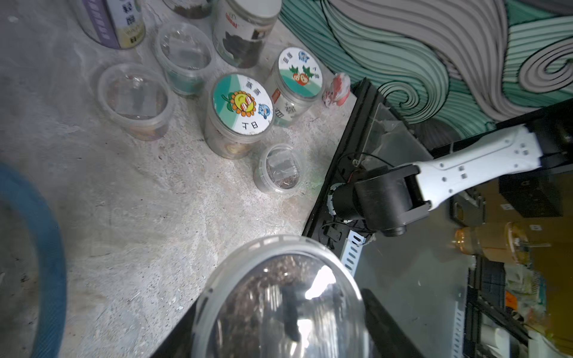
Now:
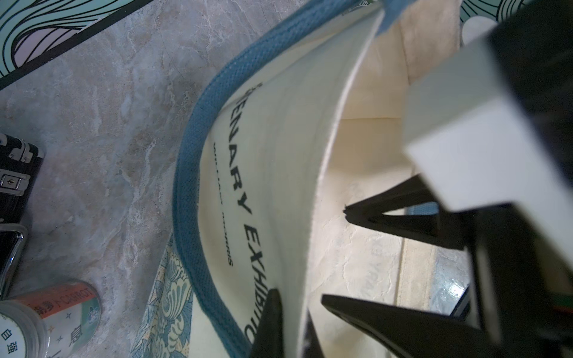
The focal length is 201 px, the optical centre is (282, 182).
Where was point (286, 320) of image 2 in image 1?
moved
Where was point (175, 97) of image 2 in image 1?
out of view
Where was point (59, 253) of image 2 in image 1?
out of view
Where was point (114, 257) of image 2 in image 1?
out of view
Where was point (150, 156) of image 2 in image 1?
out of view
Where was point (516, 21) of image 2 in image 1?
moved
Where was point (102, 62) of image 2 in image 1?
out of view
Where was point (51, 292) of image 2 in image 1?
out of view
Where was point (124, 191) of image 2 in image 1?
out of view
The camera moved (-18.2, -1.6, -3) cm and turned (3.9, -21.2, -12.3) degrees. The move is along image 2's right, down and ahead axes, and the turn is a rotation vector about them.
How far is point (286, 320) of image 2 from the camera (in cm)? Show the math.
In image 1: it moved, so can't triangulate
Depth by eye ≈ 7.3 cm
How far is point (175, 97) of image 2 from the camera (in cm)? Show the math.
In image 1: out of view, so can't triangulate
Depth by eye ≈ 32.5 cm
